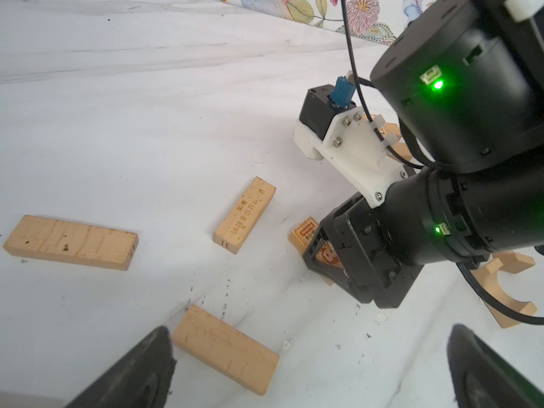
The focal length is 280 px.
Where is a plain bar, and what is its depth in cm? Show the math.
Position in the image: (226, 348)
Edges: (179, 322), (272, 376)
Size in pixels = sqrt((272 - 179)**2 + (376 - 322)**2) = 108 px
True size ~ 7.5 cm
Depth = focal length * true size / size in pixels = 280 * 7.5 / 108 = 19.4 cm
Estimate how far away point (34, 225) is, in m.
0.20
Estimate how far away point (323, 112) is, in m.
0.20
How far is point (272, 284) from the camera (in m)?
0.25
